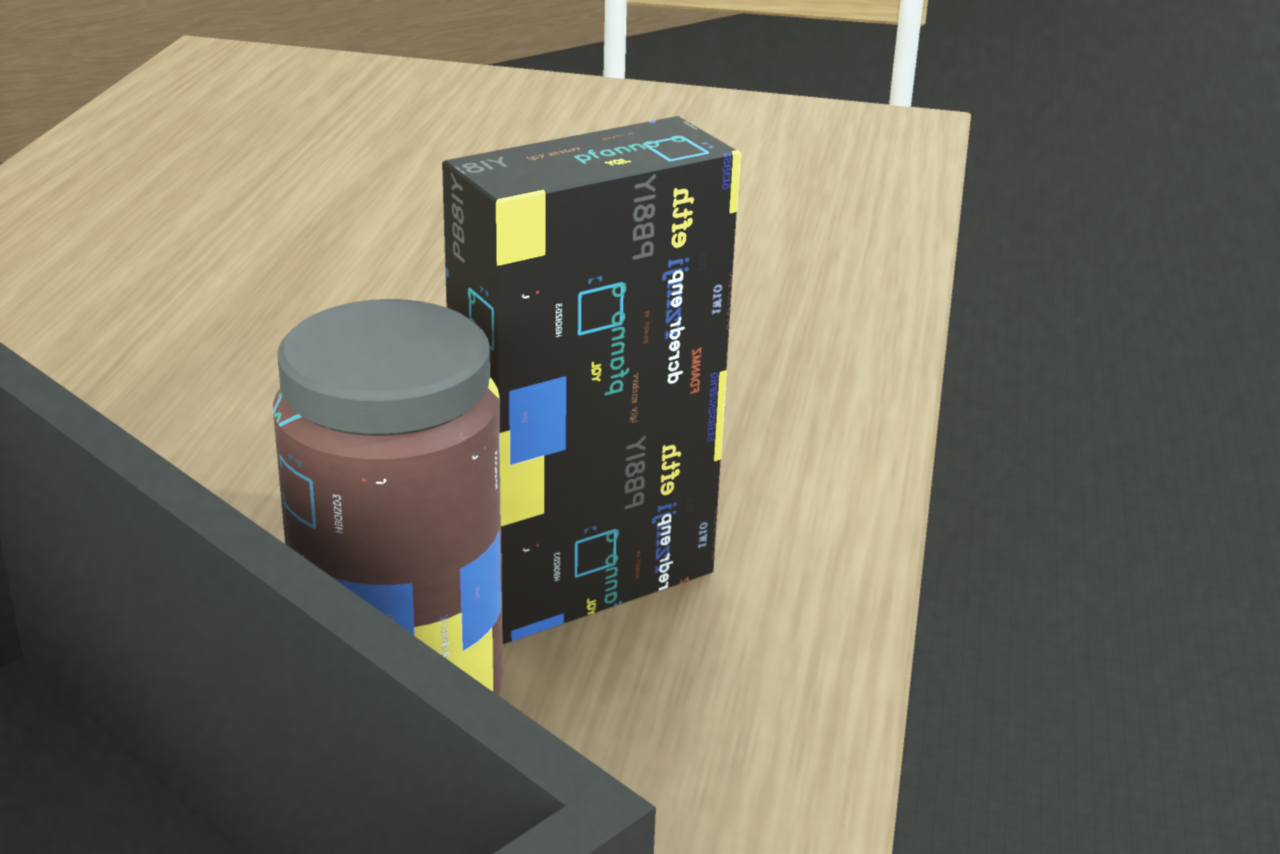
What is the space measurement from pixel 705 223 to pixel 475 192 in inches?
3.23

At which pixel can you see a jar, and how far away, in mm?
(398, 469), 500 mm

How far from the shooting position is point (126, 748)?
55.0cm

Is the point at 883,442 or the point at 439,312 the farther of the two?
the point at 883,442

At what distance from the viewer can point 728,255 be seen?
58.2cm

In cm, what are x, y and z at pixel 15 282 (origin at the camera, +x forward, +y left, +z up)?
(84.6, 31.0, 7.2)

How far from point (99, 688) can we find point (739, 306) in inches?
15.77

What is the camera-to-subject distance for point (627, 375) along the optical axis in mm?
583

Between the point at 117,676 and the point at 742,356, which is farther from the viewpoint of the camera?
the point at 742,356

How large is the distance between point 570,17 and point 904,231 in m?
3.21

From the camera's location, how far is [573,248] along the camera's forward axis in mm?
546

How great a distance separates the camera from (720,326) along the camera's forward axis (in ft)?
1.95

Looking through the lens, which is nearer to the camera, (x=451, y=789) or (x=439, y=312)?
(x=451, y=789)

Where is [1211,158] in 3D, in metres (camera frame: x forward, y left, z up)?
(3.562, -1.193, 0.561)

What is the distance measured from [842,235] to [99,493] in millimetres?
523

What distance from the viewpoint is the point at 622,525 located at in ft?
2.01

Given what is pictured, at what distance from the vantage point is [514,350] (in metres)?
0.55

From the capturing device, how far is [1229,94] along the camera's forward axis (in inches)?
153.99
